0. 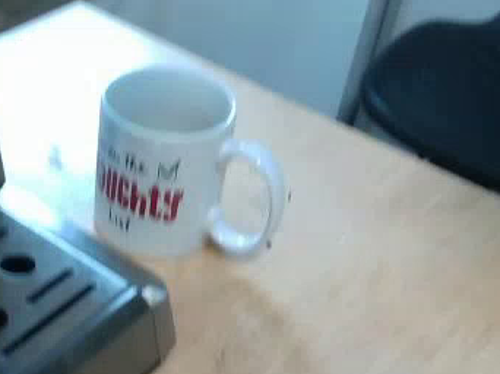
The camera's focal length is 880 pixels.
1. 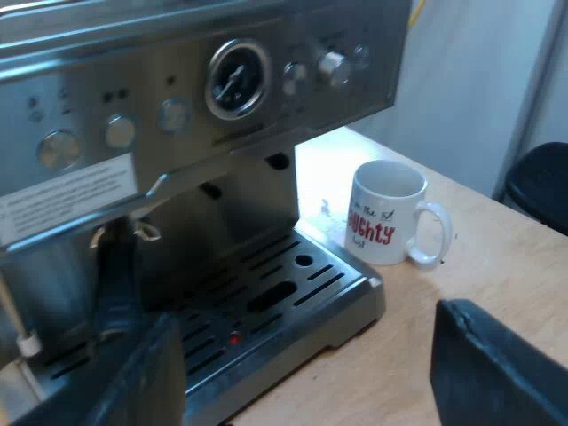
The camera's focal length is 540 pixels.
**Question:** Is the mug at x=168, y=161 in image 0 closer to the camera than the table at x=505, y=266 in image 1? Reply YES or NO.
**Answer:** YES.

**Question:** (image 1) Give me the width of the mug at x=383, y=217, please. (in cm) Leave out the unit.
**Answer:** 10.8

